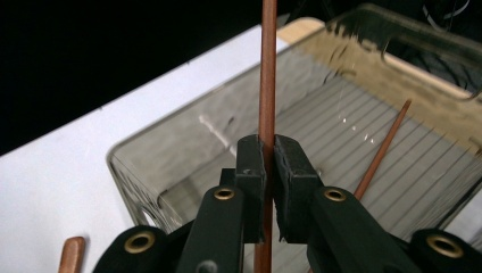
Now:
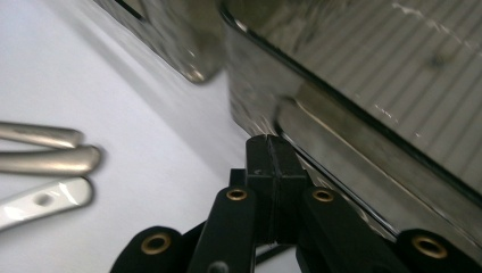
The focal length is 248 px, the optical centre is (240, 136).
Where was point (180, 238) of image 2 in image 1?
on the gripper
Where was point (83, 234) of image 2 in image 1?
out of view
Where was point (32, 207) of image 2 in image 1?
out of view
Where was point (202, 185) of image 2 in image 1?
out of view
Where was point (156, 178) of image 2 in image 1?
out of view
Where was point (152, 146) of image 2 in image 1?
out of view
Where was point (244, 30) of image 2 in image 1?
moved
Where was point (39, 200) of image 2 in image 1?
out of view
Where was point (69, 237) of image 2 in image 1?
out of view
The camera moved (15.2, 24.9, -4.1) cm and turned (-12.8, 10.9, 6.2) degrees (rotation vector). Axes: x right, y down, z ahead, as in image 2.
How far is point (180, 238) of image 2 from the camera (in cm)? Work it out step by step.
Same point in image 1: it moves with the camera, so can't triangulate
Estimated depth ≈ 5.8 cm
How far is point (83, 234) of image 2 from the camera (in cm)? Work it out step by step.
Same point in image 1: out of view, so can't triangulate
Estimated depth ≈ 12.9 cm
